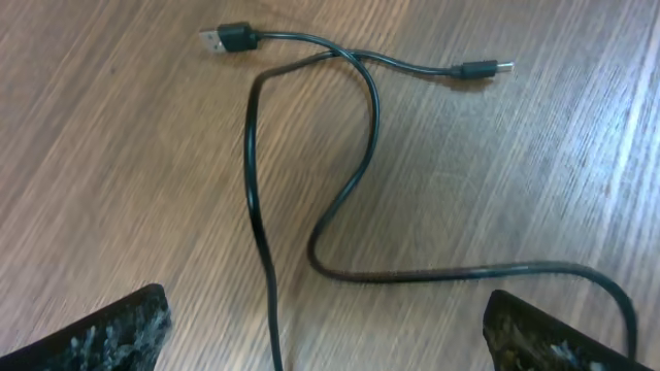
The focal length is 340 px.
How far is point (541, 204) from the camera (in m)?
0.154
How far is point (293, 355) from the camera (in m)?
0.149
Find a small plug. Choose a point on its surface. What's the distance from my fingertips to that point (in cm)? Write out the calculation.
Where the fingertips would meet: at (327, 304), depth ~ 9.5 cm
Small plug: at (472, 70), depth ~ 16.6 cm
Forward = object depth - fingertip depth = 16.6 - 9.5 = 7.1 cm
Right of the fingertips ~ 7.2 cm
Down from the fingertips ~ -9.2 cm
Straight-line distance = sqrt(forward**2 + right**2 + down**2) = sqrt(7.1**2 + 7.2**2 + (-9.2)**2) = 13.7 cm
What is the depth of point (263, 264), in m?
0.158
